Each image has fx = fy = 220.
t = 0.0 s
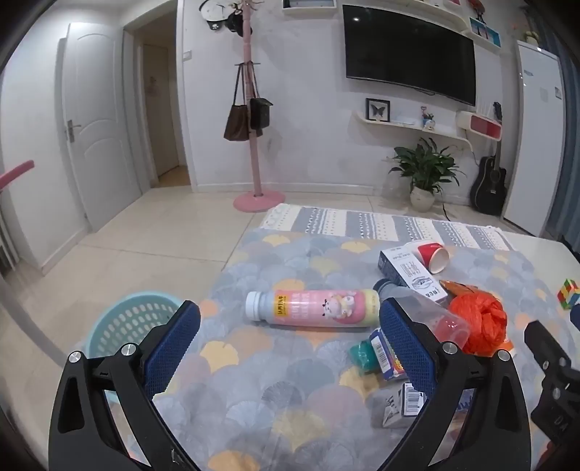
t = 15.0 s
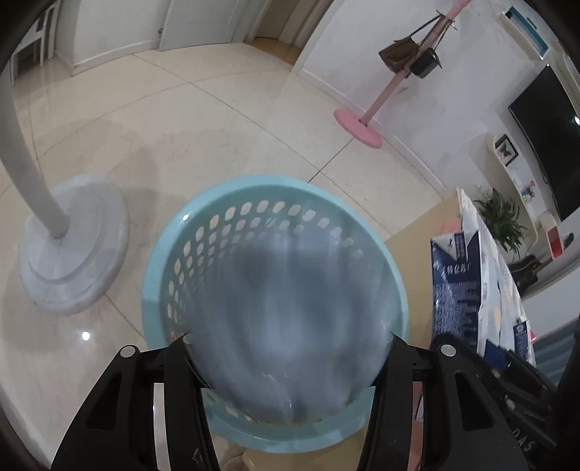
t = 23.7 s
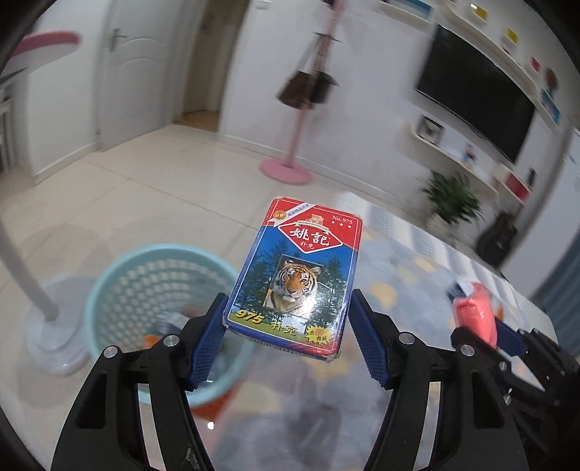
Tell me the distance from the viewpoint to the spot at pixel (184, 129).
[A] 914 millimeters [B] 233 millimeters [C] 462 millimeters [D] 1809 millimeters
D
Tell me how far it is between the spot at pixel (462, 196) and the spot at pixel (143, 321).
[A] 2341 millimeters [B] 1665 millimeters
B
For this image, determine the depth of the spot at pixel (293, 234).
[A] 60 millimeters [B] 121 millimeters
B
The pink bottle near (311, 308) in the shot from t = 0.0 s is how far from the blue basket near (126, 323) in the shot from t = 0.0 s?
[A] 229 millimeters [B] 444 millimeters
B
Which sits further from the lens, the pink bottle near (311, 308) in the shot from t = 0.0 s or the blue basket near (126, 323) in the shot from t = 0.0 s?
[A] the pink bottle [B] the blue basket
B
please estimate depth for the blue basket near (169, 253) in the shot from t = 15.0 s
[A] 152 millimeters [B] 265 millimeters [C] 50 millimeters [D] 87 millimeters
A
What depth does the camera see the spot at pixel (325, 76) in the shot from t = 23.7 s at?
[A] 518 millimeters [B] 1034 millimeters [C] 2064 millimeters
B
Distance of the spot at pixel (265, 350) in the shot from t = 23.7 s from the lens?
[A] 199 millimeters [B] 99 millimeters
A
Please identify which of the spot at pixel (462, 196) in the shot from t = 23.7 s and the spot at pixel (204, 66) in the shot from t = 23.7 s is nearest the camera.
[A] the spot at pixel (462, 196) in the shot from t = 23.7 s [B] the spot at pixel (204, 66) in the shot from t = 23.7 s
A
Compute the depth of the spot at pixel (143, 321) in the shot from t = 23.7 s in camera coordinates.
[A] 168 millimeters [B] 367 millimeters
B
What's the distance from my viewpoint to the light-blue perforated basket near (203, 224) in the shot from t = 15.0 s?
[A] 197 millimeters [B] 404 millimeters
A
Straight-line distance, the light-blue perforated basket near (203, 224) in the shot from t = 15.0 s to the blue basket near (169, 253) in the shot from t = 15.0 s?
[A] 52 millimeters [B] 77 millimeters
A
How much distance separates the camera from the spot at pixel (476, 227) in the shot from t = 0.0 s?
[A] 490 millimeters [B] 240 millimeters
A
